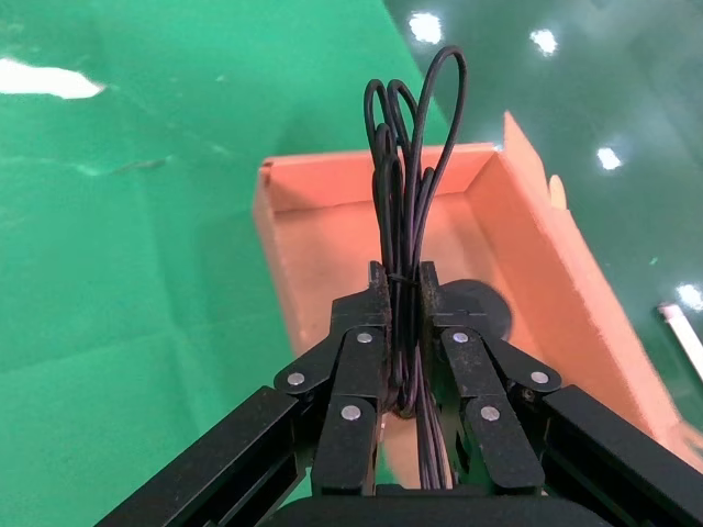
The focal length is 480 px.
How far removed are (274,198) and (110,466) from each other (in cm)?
16.8

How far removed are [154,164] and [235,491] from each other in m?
0.269

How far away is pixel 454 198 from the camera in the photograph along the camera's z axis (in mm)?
373

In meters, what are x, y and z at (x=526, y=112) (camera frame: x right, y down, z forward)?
(0.183, -0.158, 0.493)

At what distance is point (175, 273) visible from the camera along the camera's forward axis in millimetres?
278

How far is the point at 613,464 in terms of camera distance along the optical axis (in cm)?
7.9

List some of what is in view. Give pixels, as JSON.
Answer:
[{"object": "mouse", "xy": [489, 303]}]

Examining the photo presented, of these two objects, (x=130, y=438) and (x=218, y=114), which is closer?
(x=130, y=438)

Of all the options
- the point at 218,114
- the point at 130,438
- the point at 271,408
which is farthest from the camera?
the point at 218,114

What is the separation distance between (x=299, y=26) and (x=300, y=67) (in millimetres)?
51

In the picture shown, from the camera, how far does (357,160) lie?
11.67 inches

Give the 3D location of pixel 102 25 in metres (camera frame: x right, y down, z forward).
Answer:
(-0.177, -0.170, 0.348)

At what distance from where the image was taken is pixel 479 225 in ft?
1.207

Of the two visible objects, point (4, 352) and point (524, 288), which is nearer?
point (4, 352)

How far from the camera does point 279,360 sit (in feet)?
0.893

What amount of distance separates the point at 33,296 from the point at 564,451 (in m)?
0.259

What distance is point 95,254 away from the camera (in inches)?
10.60

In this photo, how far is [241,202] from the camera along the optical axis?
31.4 centimetres
